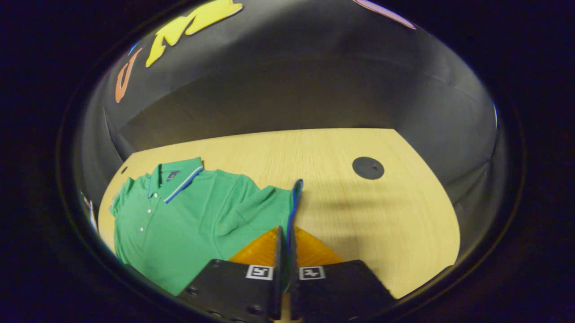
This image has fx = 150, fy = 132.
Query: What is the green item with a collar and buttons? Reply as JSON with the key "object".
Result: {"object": "polo shirt"}
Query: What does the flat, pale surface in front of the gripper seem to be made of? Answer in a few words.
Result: Light wood or wood laminate
Query: Who's closer to the camera, pixel (378, 85) or pixel (376, 207)? Answer in a sentence.
Result: Of the two, pixel (378, 85) and pixel (376, 207), the one nearest the camera is pixel (376, 207).
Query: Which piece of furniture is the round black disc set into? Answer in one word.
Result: Desk
Query: Depth-wise, the pale wooden desk at (382, 215) or the round black grommet at (368, 167): which comes first? Answer in a sentence.
Result: In the depth comparison of the pale wooden desk at (382, 215) and the round black grommet at (368, 167), the closer one is the pale wooden desk.
Query: Please identify which of pixel (350, 85) and pixel (318, 105) is nearest the camera. Answer in a sentence.
Result: Between pixel (350, 85) and pixel (318, 105), the one closer to the camera is pixel (350, 85).
